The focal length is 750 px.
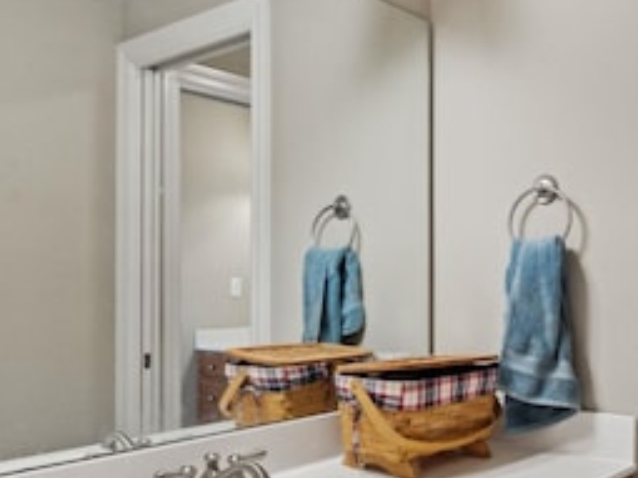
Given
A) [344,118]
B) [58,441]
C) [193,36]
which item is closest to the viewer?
[58,441]

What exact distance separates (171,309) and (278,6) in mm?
664

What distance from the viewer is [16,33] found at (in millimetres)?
1250

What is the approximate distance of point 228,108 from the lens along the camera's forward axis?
1552mm

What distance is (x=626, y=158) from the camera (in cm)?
150

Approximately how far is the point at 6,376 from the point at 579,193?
114 centimetres

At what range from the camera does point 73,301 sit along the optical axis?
1290 mm

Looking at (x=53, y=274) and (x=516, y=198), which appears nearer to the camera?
(x=53, y=274)

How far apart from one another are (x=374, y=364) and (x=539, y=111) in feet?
2.23

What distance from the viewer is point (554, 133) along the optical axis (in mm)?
1626

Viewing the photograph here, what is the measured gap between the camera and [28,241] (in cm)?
125

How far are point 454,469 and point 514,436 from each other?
0.23 metres

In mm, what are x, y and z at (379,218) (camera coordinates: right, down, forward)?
(151, -44, 1768)

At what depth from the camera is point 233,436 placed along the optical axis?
1442mm

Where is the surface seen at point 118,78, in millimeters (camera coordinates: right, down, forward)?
(-322, -263, 1344)

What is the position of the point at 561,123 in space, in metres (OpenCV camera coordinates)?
(0.54, -0.25, 1.62)

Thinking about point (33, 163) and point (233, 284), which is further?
point (233, 284)

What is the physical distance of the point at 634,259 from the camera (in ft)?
4.86

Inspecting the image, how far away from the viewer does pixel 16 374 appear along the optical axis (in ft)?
4.02

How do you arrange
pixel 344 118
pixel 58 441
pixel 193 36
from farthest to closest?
pixel 344 118, pixel 193 36, pixel 58 441

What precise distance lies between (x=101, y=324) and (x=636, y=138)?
1.09 m

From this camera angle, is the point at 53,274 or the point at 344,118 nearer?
the point at 53,274

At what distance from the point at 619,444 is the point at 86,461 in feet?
3.35
